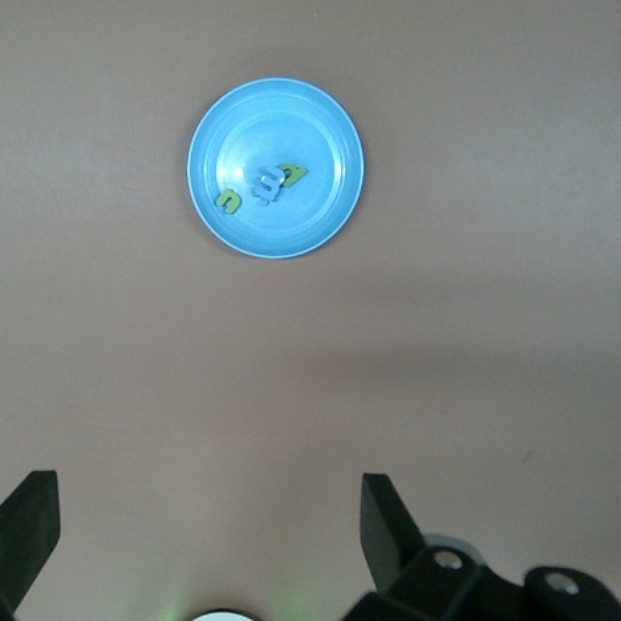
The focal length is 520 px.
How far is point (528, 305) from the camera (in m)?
0.624
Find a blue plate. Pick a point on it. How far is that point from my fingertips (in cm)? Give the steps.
Where the fingertips would meet: at (209, 502), depth ≈ 16.4 cm
Blue plate: at (277, 157), depth ≈ 59.9 cm
Forward = object depth - fingertip depth = 59.9 - 16.4 = 43.5 cm
Right of the fingertips ≈ 5.3 cm
Down from the fingertips ≈ -23.8 cm
Straight-line distance = √(forward² + right² + down²) = √(43.5² + 5.3² + (-23.8)²) = 49.9 cm
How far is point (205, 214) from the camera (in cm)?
60.0
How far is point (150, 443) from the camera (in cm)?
67.6
